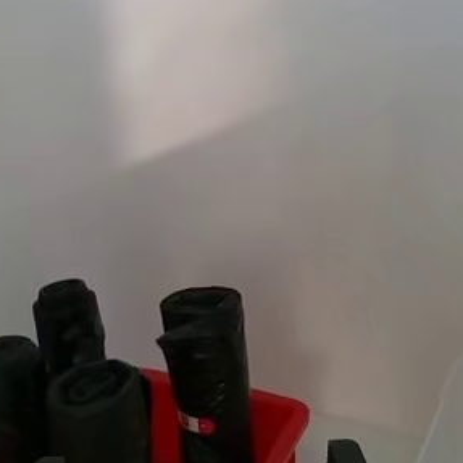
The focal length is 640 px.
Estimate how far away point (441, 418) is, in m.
0.343
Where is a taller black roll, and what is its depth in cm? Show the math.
Location: (68, 325)
Edges: (38, 333), (100, 318)
Size in the image = sqrt((100 - 38)^2 + (333 - 318)^2) = 64 px
Actual size: about 4.0 cm
Distance = focal length * actual size / size in the image = 640 * 4.0 / 64 = 40.0 cm
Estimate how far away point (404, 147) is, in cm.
42.6
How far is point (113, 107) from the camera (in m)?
0.523
